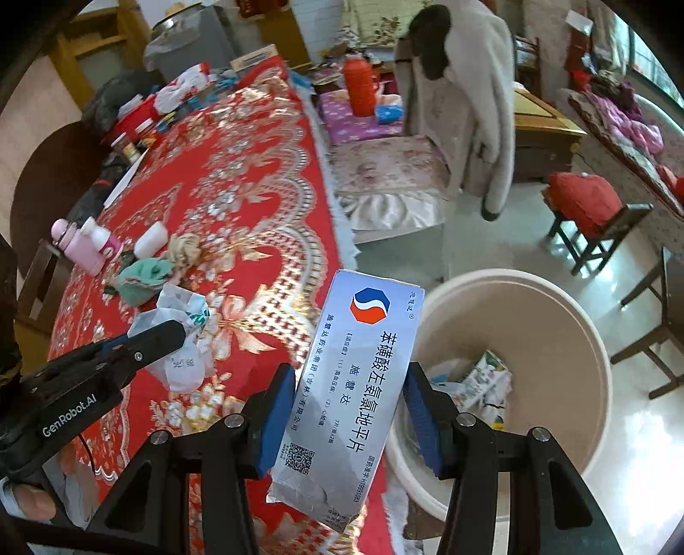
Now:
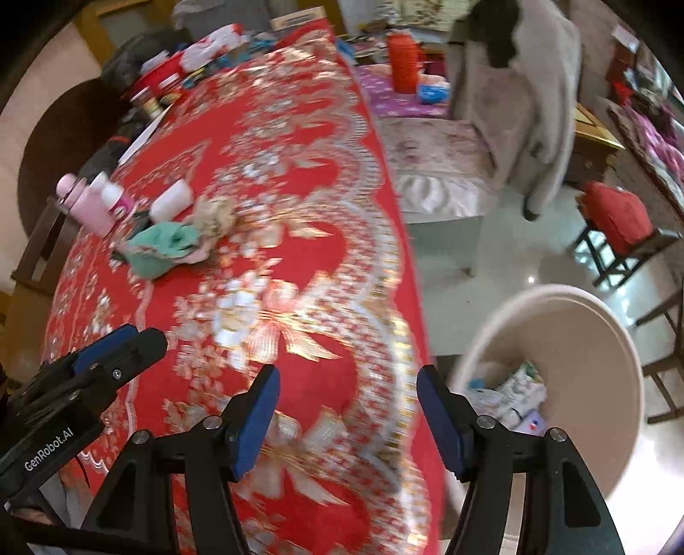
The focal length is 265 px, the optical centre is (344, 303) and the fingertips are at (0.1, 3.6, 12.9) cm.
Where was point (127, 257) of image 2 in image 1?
[117, 289]
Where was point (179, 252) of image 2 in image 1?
[158, 281]
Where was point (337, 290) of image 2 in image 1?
[275, 298]
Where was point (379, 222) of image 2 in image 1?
[308, 240]
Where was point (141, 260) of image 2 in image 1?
[128, 290]
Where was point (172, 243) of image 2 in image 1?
[153, 275]
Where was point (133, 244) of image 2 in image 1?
[121, 277]
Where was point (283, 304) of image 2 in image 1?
[235, 313]
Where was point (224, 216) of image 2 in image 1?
[191, 249]
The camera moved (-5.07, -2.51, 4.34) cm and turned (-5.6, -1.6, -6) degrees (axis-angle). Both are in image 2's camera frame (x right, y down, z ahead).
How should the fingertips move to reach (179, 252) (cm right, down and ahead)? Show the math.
In image 1: (158, 281)
Lens distortion: too large to triangulate
Depth ~ 21.6 cm
Right of the camera ~ -15.9 cm
Down from the camera ~ -4.9 cm
From the fingertips = (right, down, depth) - fingertips = (-15.9, -4.9, 21.6) - (0.1, 3.6, 12.9) = (-16.0, -8.5, 8.7) cm
Between the fingers? no
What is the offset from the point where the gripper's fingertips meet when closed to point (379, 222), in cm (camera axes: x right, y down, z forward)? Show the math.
In image 1: (308, 240)
Lens distortion: small
Corrected for the turn = (308, 240) rotated by (5.6, 1.6, 6) degrees = (323, 209)
Parallax in x = 323 - 379 = -56 px
Pixels from centre = 323 - 344 = -21 px
Depth = (focal length * move right - pixels from centre * move ahead) / parallax = (265 * (-5.07) - (-21) * 4.34) / (-56) = (-1343.55 - (-91.14)) / (-56) = -1252.41 / (-56) = 22.4 cm
Right of the camera ~ 3.1 cm
Down from the camera ~ -7.1 cm
From the fingertips = (right, down, depth) - fingertips = (3.1, -7.1, 22.4) - (0.1, 3.6, 12.9) = (3.0, -10.7, 9.5) cm
Between the fingers? no
